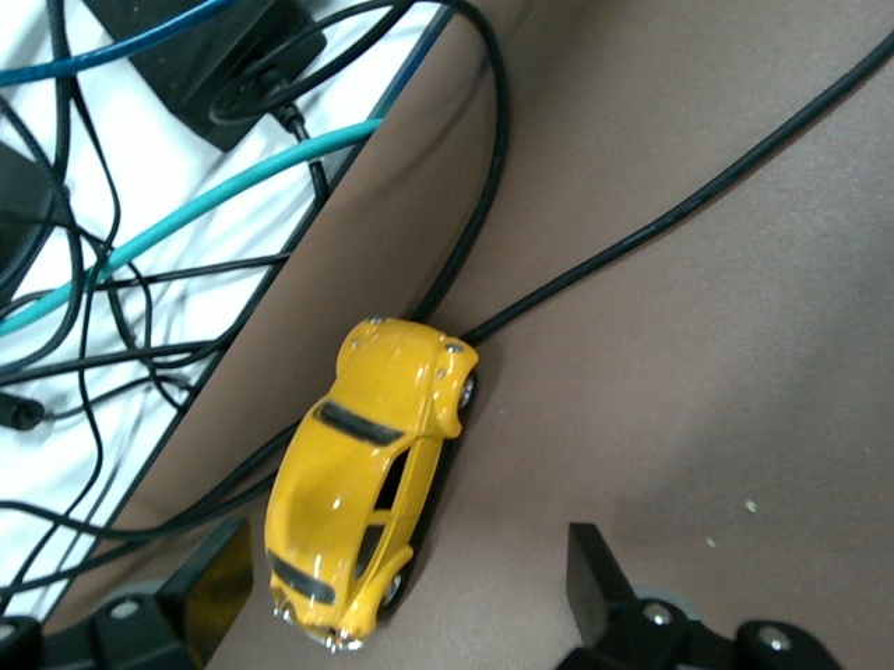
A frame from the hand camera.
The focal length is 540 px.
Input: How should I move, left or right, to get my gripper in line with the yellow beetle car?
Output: left
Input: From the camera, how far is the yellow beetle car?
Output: 16.0 centimeters
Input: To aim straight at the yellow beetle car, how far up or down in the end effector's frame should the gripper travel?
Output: up by 2.4 centimeters
